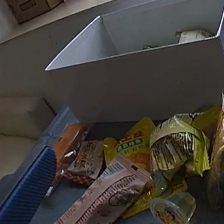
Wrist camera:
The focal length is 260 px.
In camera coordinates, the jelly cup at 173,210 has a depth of 22.7 cm.
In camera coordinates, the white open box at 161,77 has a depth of 32.0 cm.
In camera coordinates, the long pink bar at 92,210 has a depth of 27.5 cm.
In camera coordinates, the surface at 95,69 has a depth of 35.9 cm.
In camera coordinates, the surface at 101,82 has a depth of 37.4 cm.
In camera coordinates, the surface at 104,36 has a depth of 54.8 cm.
